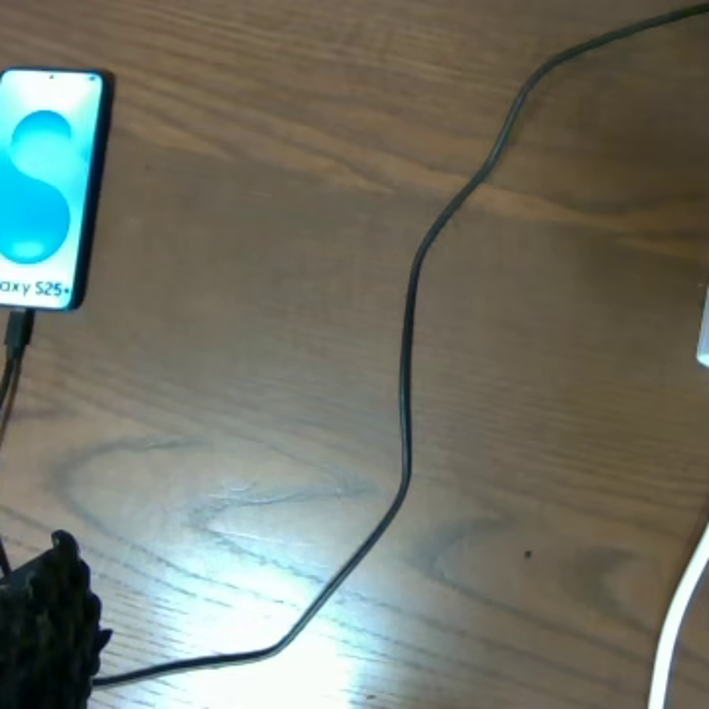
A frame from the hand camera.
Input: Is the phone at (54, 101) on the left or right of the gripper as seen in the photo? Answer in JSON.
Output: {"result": "left"}
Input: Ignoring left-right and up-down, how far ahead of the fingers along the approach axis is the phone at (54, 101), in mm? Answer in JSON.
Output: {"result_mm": 366}
